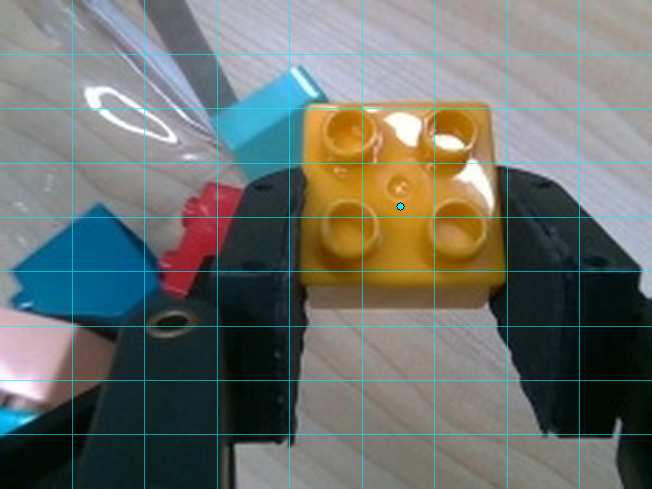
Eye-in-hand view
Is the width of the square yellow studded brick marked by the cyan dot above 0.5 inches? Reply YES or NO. YES
